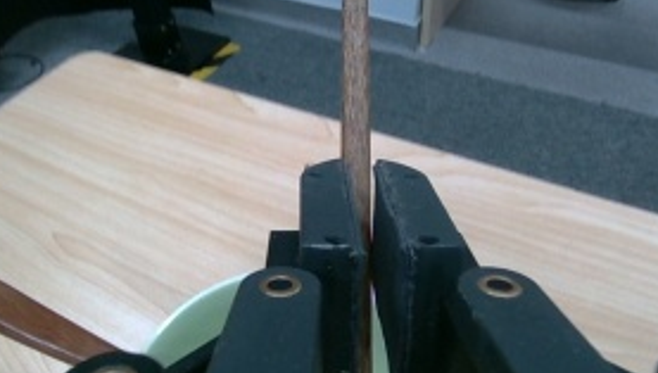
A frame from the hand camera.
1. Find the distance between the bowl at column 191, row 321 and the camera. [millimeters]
I'd say 225 mm.
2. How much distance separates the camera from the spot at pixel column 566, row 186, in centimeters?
I'd estimate 114.9 cm.
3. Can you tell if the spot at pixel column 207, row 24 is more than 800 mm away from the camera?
yes
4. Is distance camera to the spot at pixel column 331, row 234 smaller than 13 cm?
yes
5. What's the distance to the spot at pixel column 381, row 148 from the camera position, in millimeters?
That's 386 mm.
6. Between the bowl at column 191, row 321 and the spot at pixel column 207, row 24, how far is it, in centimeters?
Around 162.4 cm, point to point.
